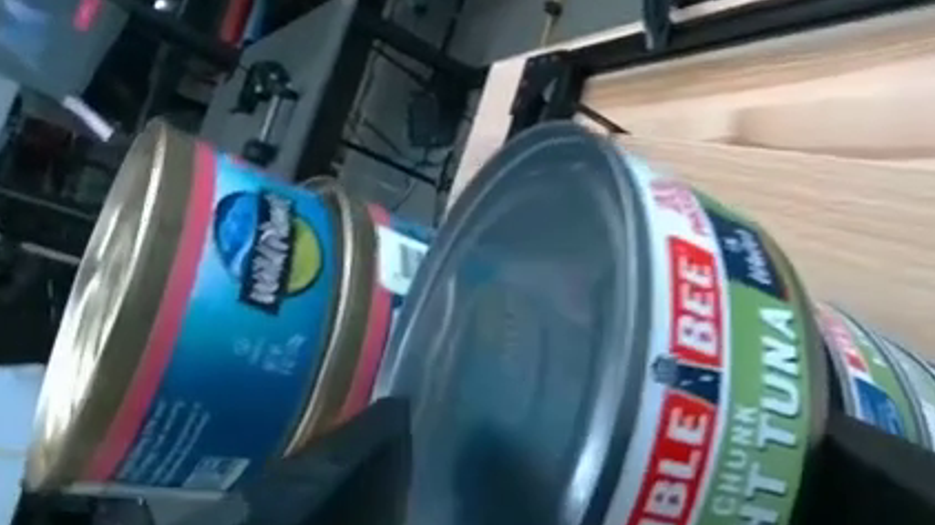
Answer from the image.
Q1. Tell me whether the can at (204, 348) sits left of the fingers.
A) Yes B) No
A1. A) Yes

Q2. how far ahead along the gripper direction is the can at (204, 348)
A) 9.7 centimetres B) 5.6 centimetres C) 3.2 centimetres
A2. C) 3.2 centimetres

